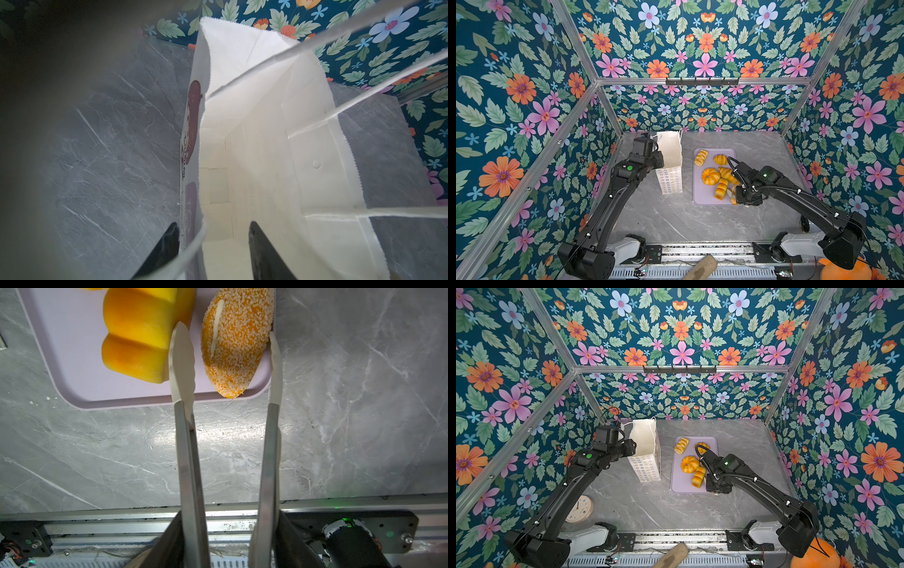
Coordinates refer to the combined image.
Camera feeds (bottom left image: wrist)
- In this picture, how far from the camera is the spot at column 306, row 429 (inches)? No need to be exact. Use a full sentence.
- From the lens, the spot at column 306, row 429 is about 9 in away.
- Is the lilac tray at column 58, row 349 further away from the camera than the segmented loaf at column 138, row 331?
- yes
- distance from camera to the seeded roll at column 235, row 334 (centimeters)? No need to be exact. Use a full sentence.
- Measured from the camera, the seeded roll at column 235, row 334 is 14 cm away.
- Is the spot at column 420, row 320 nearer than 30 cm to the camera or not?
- yes
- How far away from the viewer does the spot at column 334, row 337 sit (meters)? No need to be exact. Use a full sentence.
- The camera is separated from the spot at column 334, row 337 by 0.18 m.
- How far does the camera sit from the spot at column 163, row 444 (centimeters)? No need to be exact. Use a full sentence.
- Seen from the camera, the spot at column 163, row 444 lies at a depth of 25 cm.
